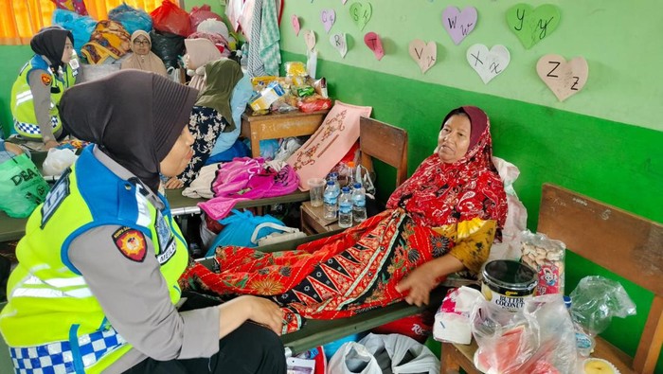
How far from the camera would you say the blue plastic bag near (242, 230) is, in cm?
It's 224.6 centimetres away.
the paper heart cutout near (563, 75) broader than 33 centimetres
no
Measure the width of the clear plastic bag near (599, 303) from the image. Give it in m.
That'd be about 0.152 metres.
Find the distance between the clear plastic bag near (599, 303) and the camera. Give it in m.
1.399 metres or so.
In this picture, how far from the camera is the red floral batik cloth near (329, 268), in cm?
The red floral batik cloth near (329, 268) sits about 163.1 centimetres away.
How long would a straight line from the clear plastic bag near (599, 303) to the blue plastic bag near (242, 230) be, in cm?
I get 133.6 centimetres.
